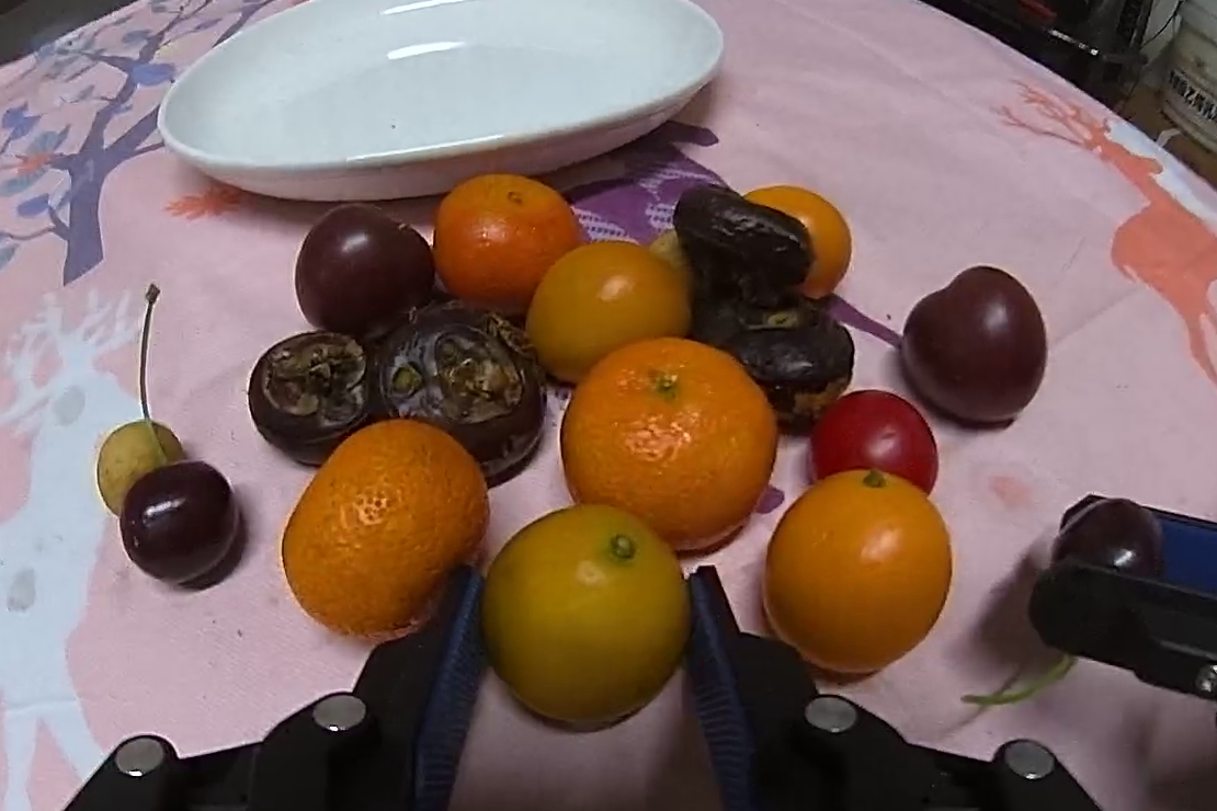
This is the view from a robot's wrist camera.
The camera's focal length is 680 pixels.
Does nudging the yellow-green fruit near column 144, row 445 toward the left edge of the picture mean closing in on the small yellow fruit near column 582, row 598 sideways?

no

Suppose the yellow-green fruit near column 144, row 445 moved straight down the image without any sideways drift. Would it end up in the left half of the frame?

yes

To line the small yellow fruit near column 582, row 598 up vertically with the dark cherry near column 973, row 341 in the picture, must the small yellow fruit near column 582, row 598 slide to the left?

no

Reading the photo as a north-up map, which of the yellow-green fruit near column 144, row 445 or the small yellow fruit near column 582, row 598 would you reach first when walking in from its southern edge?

the small yellow fruit

